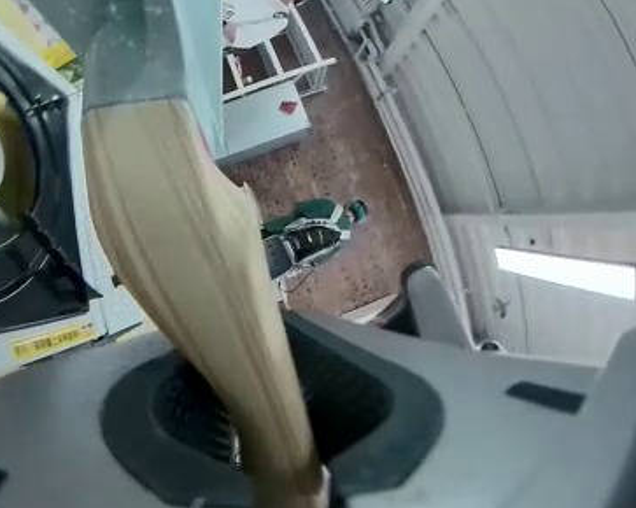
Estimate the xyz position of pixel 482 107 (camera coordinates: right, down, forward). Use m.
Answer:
(1.521, -1.181, 1.990)

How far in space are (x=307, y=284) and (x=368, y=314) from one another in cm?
77.8

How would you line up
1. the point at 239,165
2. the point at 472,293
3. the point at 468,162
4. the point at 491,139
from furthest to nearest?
1. the point at 472,293
2. the point at 239,165
3. the point at 468,162
4. the point at 491,139

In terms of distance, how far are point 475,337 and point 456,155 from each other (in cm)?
250.4

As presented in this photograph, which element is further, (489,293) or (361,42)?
(489,293)

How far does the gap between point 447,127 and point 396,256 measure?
160.1 cm

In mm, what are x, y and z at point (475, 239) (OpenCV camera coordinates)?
(1840, -101, 3013)

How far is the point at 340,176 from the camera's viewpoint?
307.7 centimetres

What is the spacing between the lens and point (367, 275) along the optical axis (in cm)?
331.8

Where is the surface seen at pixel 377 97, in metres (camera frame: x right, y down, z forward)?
(0.775, -1.794, 2.776)

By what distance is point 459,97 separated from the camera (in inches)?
85.15

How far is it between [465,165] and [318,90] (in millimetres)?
1879

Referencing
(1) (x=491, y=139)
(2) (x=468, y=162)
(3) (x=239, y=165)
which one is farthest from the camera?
(3) (x=239, y=165)

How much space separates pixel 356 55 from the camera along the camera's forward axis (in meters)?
2.692

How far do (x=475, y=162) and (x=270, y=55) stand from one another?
2.333m

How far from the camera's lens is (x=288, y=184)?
301.7 centimetres

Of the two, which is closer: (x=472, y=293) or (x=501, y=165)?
(x=501, y=165)

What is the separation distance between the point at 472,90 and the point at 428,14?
0.805 meters

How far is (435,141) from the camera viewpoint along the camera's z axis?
287.4 centimetres

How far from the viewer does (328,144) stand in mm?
3000

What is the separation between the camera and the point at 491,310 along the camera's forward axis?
126.42 inches

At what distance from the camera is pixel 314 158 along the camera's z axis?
3005 mm
